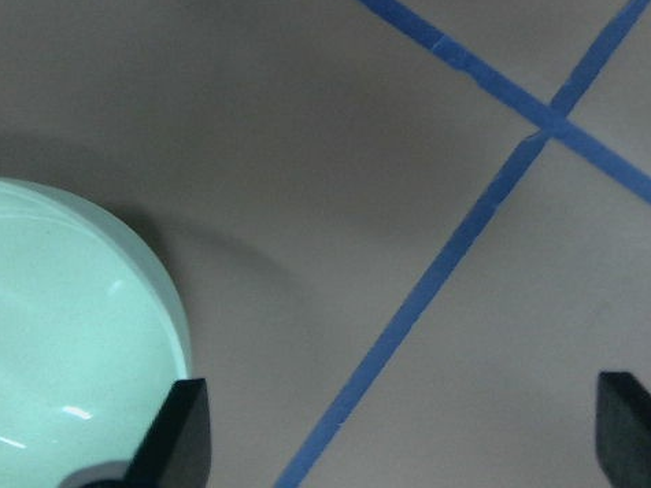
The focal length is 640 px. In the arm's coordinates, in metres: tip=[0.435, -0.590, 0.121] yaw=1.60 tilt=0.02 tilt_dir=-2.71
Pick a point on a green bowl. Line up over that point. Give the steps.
Green bowl: pixel (48, 350)
Where the gripper would land: (382, 267)
Error right in the picture: about -0.146 m
Error up in the picture: about -0.033 m
Picture right, in the arm's axes = (cos(yaw), sin(yaw)) = (cos(1.60), sin(1.60)) = (-0.029, 1.000)
Picture up, in the arm's axes = (-sin(yaw), cos(yaw)) = (-1.000, -0.029)
Move = error right * picture right + error up * picture up = -0.146 * (-0.029, 1.000) + (-0.033) * (-1.000, -0.029) = (0.037, -0.145) m
Target = tip + move = (0.435, -0.590) + (0.037, -0.145) = (0.472, -0.735) m
Length of the move = sqrt(0.037^2 + (-0.145)^2) = 0.150 m
Lined up before moving (within 0.02 m)? 0.150 >= 0.02, so no
